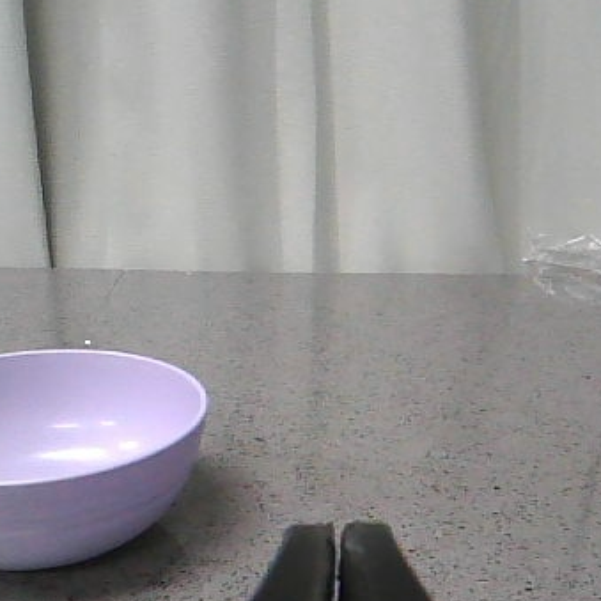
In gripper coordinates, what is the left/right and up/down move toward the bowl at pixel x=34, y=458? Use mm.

left: 135, then down: 109

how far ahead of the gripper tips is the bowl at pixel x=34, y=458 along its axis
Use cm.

25.6

